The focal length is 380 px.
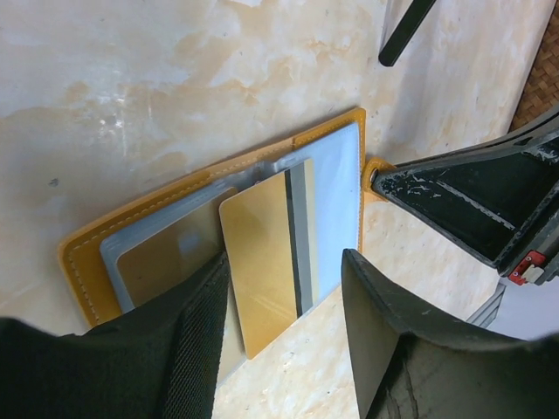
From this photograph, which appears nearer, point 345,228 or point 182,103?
point 182,103

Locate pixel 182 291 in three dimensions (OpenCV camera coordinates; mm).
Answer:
(-26, 22, 102)

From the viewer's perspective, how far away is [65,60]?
3.98 inches

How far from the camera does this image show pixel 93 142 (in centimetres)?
11.2

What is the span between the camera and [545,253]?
18.2cm

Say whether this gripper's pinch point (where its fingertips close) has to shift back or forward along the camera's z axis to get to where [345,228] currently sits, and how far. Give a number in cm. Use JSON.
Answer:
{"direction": "forward", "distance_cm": 6.2}

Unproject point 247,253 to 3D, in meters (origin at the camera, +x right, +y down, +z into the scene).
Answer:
(-0.013, 0.018, 0.159)

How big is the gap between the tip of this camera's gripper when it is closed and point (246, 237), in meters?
0.019

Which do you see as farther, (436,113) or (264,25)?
(436,113)

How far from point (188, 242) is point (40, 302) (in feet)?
0.159

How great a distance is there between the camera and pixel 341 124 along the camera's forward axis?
191 mm

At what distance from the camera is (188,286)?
106mm

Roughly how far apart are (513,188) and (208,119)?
0.157 meters

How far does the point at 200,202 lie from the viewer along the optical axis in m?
0.138

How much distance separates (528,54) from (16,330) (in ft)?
1.647

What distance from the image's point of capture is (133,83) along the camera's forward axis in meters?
0.115

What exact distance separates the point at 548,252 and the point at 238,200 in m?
0.154

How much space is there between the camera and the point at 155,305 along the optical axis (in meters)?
0.093

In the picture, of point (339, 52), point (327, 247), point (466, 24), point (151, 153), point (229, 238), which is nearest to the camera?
point (151, 153)

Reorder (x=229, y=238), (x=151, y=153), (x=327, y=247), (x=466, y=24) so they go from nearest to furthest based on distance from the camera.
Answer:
(x=151, y=153) < (x=229, y=238) < (x=327, y=247) < (x=466, y=24)

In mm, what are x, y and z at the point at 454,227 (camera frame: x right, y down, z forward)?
(99, 10, 210)

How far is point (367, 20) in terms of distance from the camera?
18.6cm

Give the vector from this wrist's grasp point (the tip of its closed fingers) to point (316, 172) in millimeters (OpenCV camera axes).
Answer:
(15, -37, 30)

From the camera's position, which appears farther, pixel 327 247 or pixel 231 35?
pixel 327 247

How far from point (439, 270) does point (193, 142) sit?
0.340m

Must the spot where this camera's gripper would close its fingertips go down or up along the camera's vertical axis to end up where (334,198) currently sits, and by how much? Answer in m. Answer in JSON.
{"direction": "up", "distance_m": 0.025}

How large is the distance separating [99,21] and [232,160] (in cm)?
6.4
